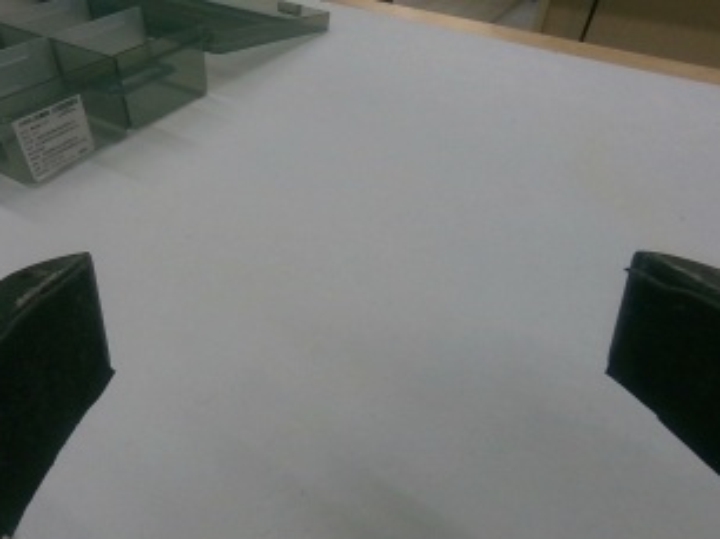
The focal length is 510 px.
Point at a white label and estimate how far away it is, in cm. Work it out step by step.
Position in the image: (52, 130)
Edge pixels: (24, 151), (87, 124)
Apparent size = √((87 - 24)² + (151 - 124)²) = 69 px
Actual size ≈ 3.2 cm
Distance from the camera = focal length · actual size / apparent size = 510 · 3.2 / 69 = 23.7 cm
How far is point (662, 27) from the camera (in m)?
1.25
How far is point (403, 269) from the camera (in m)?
0.20
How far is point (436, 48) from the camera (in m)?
0.38
